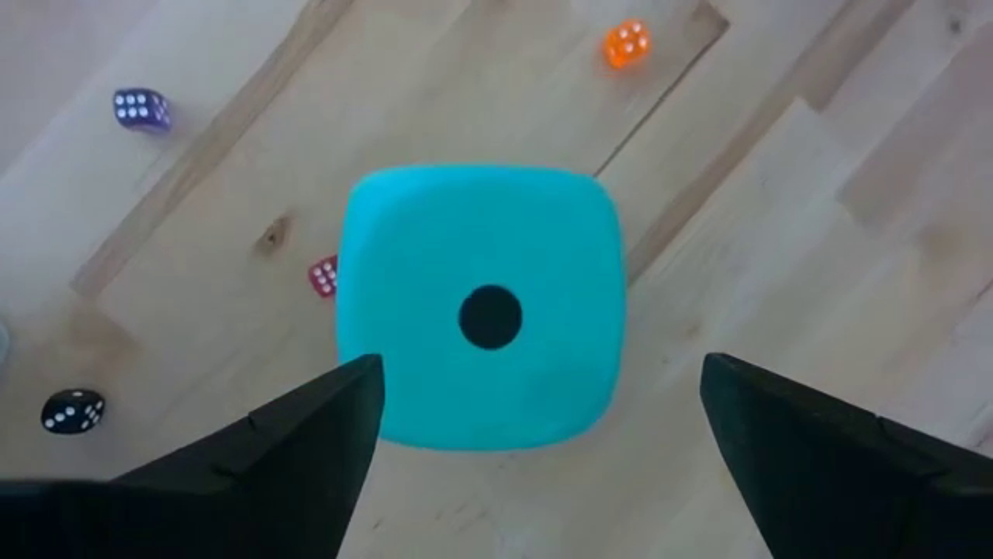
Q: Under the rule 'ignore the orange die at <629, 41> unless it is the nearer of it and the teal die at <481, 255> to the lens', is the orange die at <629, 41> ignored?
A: yes
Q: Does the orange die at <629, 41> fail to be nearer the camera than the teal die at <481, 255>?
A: yes
